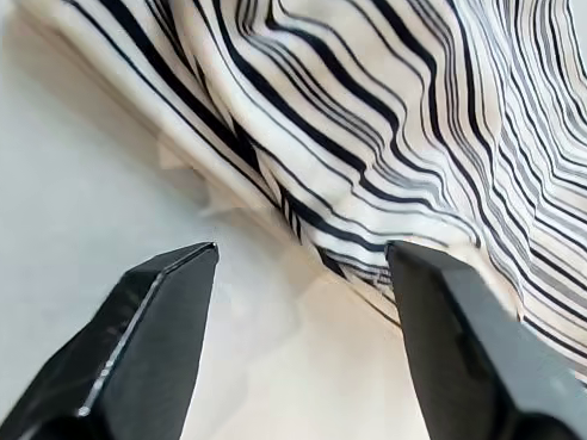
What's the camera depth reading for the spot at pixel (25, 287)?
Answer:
8.9 centimeters
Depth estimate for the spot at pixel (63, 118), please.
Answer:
8.9 centimeters
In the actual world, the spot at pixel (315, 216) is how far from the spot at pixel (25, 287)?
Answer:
7.7 centimeters
